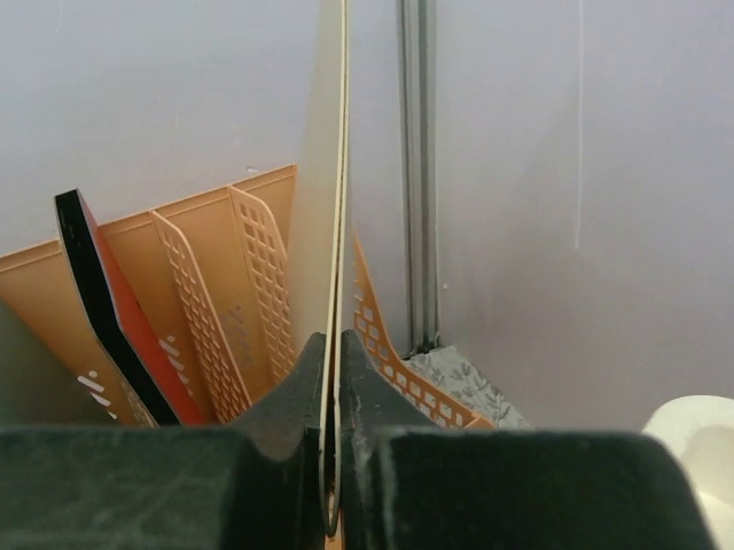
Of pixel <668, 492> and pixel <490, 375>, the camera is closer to pixel <668, 492>.
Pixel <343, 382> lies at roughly 10cm from the camera.
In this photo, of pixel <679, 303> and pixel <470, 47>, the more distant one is pixel <470, 47>.
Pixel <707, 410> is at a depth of 20cm.
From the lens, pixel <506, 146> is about 46cm away.
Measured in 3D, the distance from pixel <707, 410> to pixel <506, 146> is 32cm.
